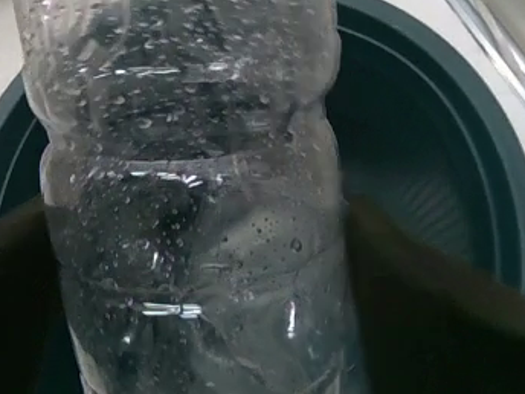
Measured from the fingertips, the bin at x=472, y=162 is 12.9 centimeters away.
